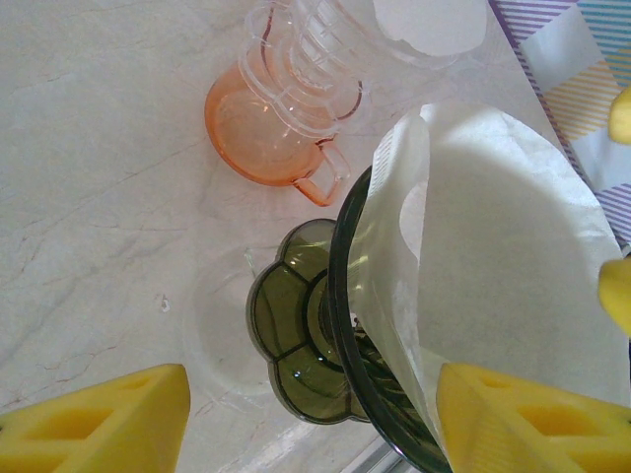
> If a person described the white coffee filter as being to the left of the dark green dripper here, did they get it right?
no
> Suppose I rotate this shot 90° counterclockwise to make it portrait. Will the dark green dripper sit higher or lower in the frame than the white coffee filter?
lower
